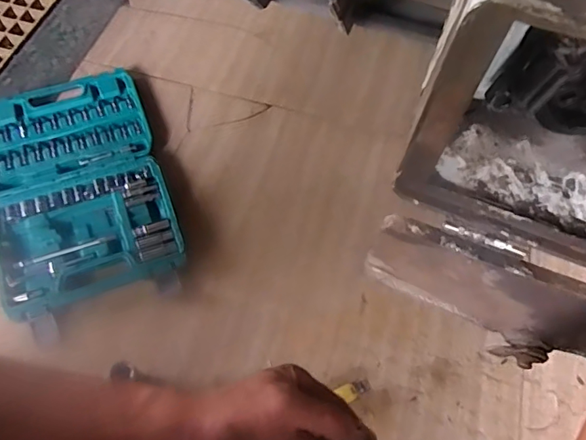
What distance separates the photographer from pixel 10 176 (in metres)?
0.699

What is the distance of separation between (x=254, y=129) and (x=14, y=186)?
0.370 meters

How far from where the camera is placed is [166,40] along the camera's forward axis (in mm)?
873

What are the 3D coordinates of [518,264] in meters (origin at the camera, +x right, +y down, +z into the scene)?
(0.119, 0.024, 0.259)

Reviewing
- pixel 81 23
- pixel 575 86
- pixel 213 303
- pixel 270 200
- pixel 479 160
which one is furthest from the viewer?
pixel 81 23

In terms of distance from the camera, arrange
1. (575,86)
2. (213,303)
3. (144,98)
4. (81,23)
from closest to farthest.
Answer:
(575,86) < (213,303) < (144,98) < (81,23)

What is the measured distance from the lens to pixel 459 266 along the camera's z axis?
0.288 metres

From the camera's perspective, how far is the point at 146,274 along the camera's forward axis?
2.096 feet

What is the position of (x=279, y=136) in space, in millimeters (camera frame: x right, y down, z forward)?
(-21, -136, 783)

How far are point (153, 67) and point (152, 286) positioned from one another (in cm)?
41.3

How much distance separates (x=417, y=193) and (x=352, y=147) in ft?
1.657

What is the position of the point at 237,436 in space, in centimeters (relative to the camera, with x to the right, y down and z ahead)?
(-3.8, 14.6, 32.5)

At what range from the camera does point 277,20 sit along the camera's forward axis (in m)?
0.933

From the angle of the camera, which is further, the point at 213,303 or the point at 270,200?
the point at 270,200

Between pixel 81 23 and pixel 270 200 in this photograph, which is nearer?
pixel 270 200

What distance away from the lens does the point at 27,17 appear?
2.932 ft

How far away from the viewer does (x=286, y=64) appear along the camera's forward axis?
87.3cm

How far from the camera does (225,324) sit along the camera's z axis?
0.622 m

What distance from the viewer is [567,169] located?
276 millimetres

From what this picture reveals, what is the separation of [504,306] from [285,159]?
493 mm

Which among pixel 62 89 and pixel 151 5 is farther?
pixel 151 5

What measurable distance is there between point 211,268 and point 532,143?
0.471m

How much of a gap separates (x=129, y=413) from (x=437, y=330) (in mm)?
441
